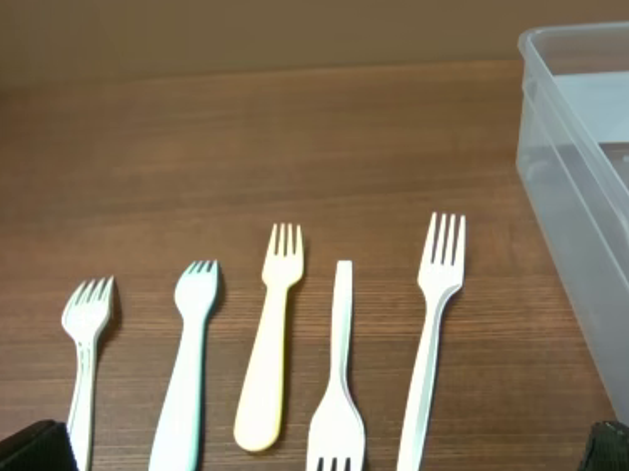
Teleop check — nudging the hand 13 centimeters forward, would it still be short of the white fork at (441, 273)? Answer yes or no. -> yes
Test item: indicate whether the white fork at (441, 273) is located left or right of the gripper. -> right
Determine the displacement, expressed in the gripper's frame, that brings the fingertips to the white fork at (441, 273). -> 6.8 centimeters right, 8.6 centimeters down, 22.6 centimeters forward
